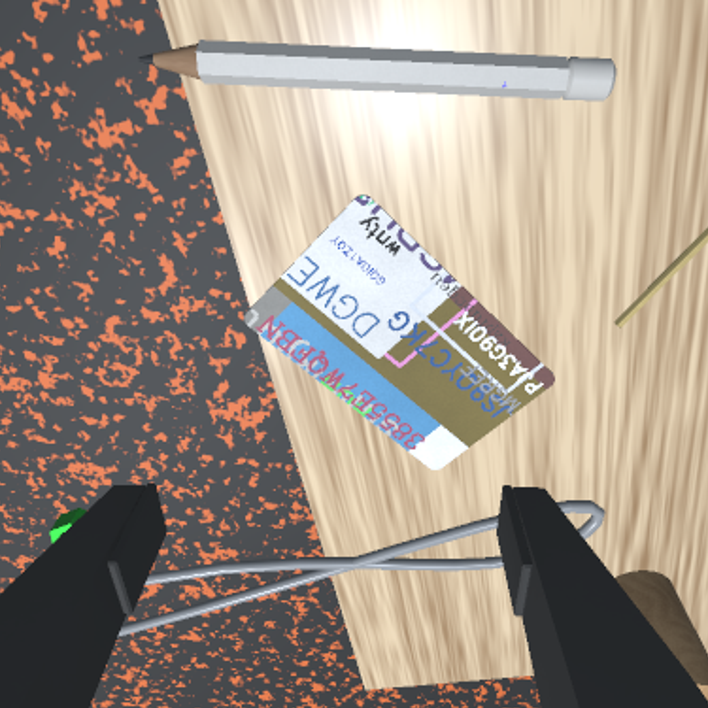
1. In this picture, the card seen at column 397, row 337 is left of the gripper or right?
right
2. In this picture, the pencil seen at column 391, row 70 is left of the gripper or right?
right
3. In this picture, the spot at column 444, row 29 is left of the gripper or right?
right
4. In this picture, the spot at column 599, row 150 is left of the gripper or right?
right
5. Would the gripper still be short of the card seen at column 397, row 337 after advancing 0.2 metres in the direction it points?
no
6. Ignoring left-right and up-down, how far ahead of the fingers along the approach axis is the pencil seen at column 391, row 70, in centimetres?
7 centimetres
